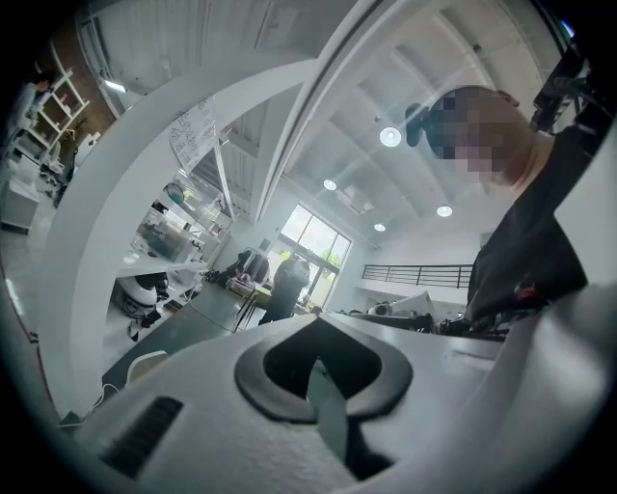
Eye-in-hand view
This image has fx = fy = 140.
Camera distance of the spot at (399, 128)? 111.8 inches
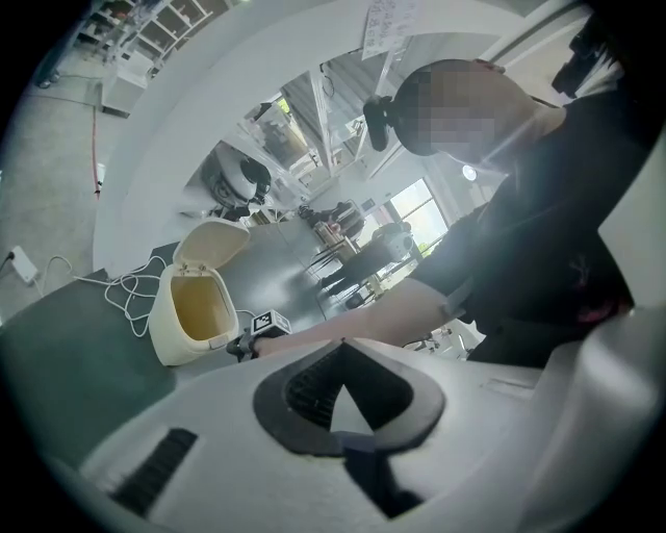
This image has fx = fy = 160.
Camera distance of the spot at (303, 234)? 134.8 inches
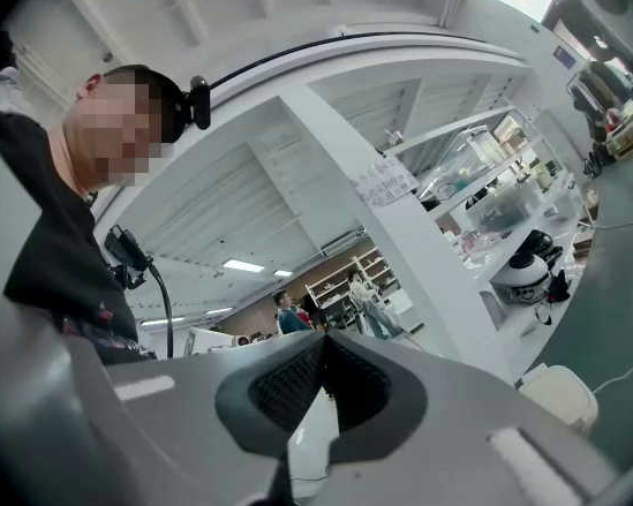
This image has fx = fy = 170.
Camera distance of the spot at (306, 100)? 37.6 inches
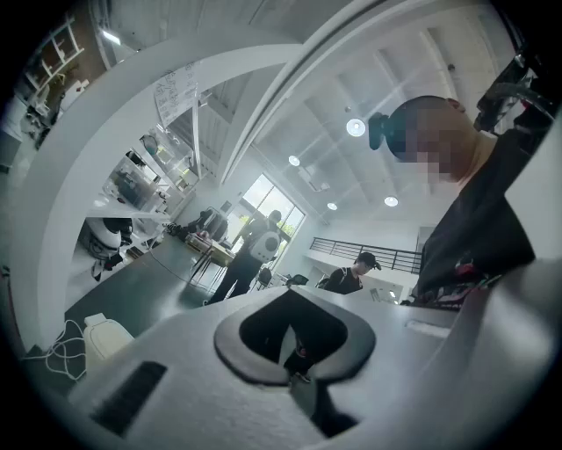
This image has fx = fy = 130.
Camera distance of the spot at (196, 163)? 59.1 inches
